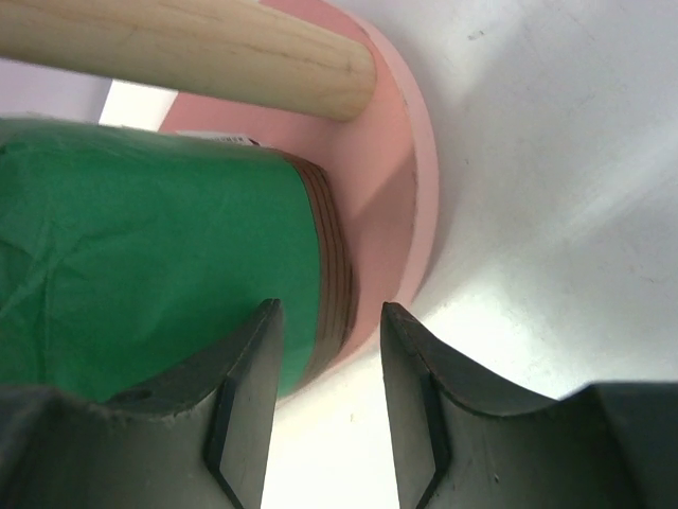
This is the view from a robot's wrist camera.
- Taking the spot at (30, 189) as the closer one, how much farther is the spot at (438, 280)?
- 0.101 meters
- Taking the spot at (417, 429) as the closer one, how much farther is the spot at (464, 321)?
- 0.109 meters
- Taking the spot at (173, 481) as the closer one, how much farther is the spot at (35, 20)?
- 0.037 meters
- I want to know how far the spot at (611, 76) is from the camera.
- 0.148 meters
